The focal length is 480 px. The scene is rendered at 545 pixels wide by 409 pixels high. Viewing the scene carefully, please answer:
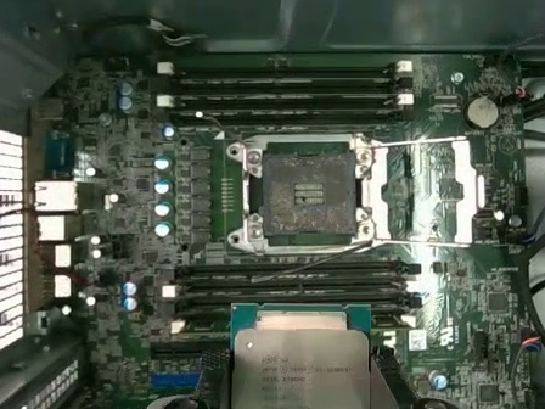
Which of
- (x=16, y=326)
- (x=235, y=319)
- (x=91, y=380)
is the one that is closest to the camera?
(x=235, y=319)

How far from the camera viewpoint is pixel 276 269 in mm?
307

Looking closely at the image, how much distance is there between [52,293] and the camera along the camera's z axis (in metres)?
0.29

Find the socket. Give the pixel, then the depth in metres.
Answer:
(307, 195), 0.307 metres

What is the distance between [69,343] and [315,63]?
230mm

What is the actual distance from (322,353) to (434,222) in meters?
0.19

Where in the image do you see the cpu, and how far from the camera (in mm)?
[299,380], 153 mm

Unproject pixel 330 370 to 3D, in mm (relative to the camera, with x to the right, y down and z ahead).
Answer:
(18, 52, 153)

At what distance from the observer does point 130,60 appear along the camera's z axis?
0.995 ft

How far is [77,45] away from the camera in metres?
0.27

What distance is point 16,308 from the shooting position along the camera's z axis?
259mm

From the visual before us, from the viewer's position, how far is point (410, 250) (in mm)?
312

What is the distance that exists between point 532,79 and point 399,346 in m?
0.20

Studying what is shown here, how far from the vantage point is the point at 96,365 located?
0.31 meters

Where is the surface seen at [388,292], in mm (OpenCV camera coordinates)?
(73, 55, 307)

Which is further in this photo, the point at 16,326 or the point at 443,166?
the point at 443,166

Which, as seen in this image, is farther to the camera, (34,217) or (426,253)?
(426,253)

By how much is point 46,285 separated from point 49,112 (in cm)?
10.2

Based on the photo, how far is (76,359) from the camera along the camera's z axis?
0.958ft

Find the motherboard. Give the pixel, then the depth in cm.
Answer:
(481, 303), 31.5 cm
